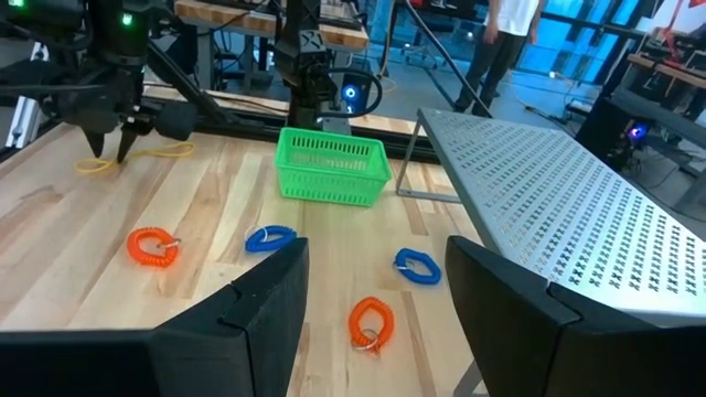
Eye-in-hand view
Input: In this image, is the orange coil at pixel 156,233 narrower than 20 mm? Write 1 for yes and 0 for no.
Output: 0
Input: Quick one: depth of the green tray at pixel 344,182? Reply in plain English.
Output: About 471 mm.
